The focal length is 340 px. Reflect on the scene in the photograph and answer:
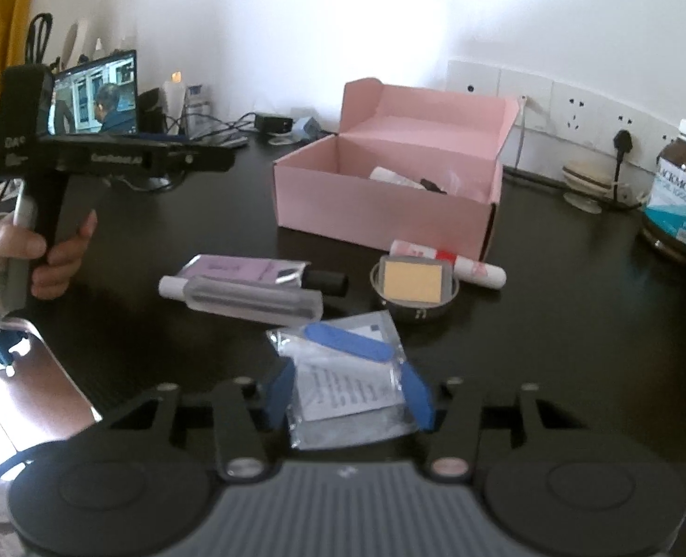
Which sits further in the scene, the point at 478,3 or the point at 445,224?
the point at 478,3

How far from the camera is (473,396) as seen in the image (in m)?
0.082

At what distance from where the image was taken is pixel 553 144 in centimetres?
43.6

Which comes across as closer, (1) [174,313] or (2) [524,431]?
(2) [524,431]

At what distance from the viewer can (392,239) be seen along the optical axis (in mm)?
256

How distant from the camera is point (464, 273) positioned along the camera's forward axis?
22.2 cm

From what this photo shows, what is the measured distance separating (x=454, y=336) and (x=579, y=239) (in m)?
0.222

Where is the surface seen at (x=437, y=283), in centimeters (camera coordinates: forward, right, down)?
(20.7, 5.8, 0.3)

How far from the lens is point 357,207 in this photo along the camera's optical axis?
0.253 meters

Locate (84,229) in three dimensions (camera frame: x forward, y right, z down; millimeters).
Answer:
(214, -203, -39)

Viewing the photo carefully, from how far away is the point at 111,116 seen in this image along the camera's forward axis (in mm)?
586

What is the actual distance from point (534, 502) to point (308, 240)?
25.7 cm

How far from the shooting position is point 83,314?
0.205 m

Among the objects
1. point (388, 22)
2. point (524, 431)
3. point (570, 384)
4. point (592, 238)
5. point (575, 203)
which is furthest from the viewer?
point (388, 22)

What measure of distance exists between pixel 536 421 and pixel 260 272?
18.5 cm

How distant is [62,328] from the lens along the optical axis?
193 millimetres

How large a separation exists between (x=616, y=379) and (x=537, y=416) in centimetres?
15.4
